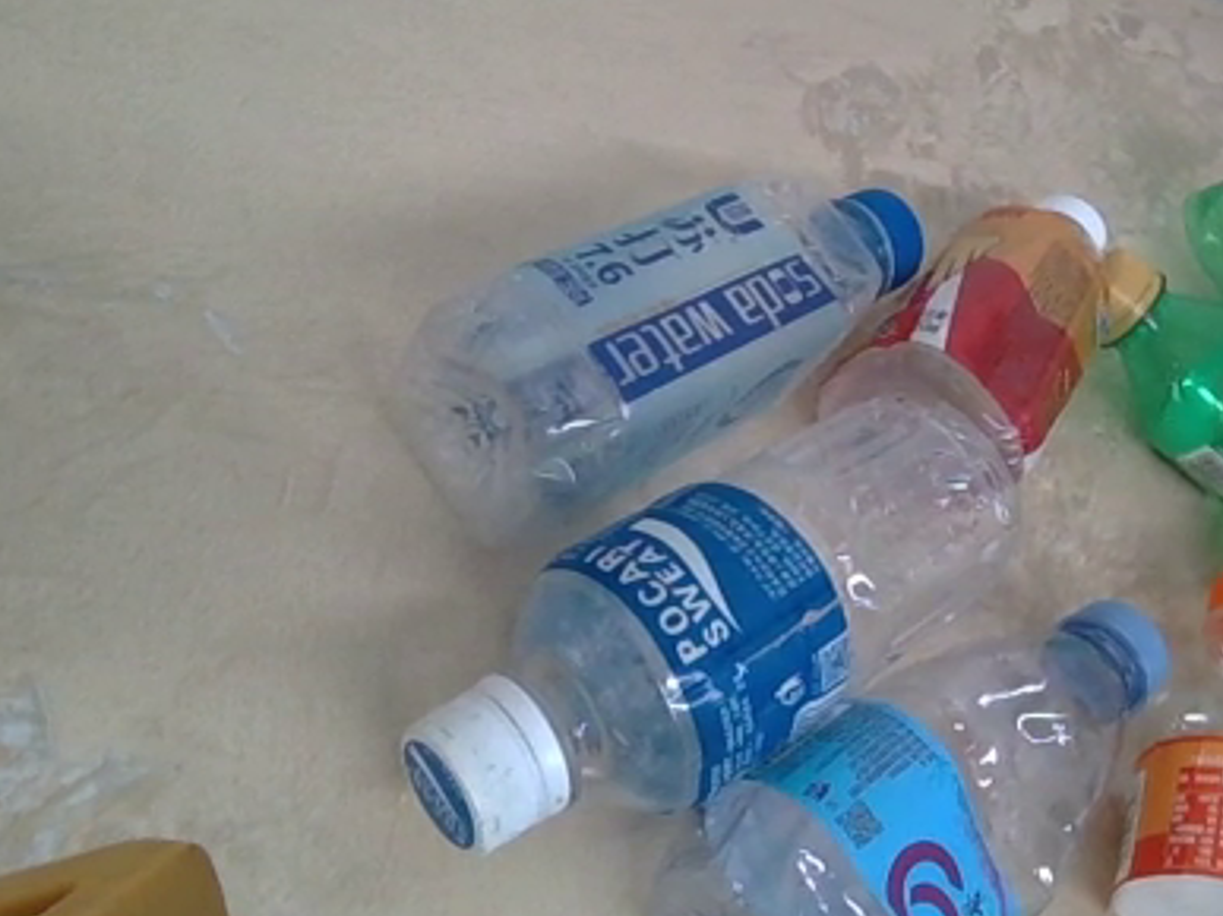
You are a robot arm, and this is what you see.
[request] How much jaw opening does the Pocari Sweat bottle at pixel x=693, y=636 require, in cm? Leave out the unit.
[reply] 5.9
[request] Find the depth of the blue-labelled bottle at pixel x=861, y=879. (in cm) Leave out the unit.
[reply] 25.9
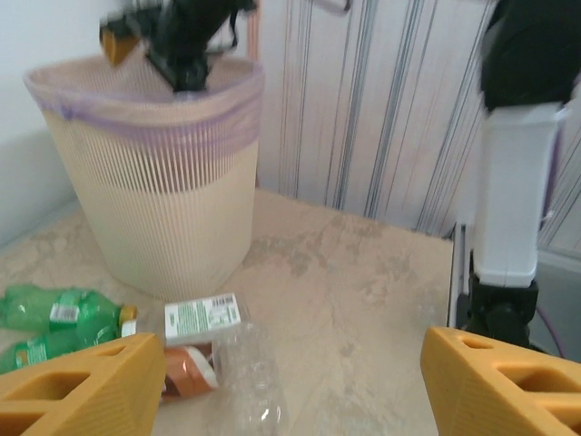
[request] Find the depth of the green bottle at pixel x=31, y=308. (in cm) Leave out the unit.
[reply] 43.3
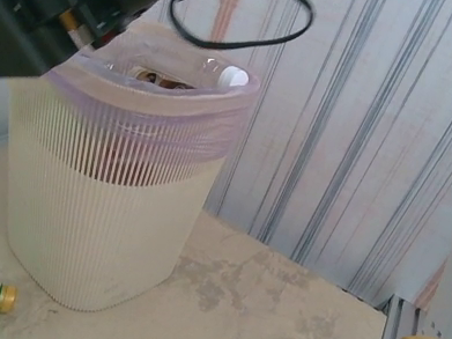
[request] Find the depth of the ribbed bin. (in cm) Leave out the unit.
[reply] 42.7
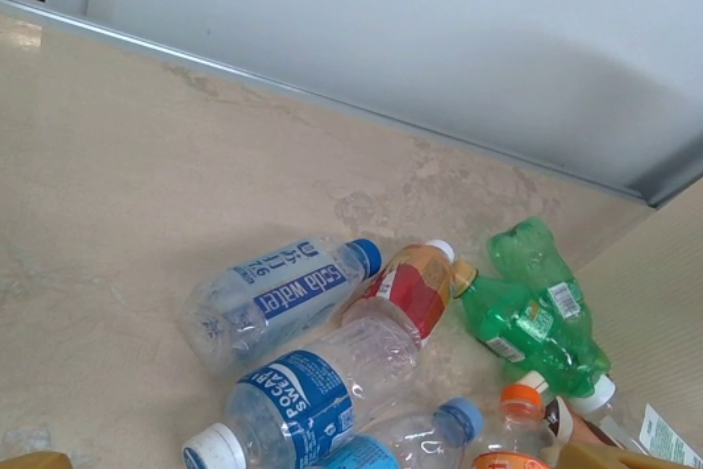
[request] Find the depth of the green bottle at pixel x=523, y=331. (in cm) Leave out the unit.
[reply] 42.8
